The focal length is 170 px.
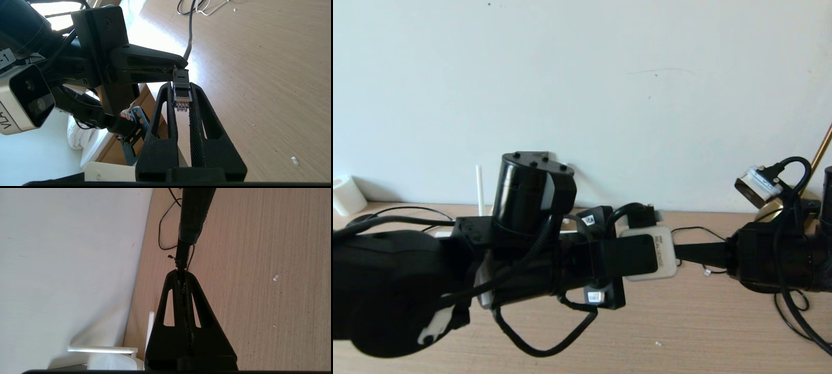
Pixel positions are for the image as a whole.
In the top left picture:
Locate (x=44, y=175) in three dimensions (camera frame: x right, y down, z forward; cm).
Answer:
(-109.2, 73.0, 147.6)

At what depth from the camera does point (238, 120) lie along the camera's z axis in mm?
330

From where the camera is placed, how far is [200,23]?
0.53 metres

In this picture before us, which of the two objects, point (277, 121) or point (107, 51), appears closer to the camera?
point (107, 51)

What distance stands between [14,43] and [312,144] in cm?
38.1

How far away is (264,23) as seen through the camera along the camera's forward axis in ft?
1.15

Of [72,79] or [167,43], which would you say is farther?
[167,43]

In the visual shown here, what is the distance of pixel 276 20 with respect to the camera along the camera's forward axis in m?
0.33

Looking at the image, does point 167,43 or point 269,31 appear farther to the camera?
point 167,43

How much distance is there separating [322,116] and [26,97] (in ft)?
1.12

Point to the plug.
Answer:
(181, 97)

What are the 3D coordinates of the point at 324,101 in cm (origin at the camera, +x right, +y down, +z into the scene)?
(22.7, 1.2, 24.0)

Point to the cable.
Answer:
(189,33)

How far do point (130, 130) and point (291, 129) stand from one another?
1.599 feet

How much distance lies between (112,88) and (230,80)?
28.6cm

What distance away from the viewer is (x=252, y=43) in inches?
14.24

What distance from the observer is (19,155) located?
58.56 inches

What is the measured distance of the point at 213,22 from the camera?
0.48 m

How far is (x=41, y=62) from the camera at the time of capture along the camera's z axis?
15.8cm
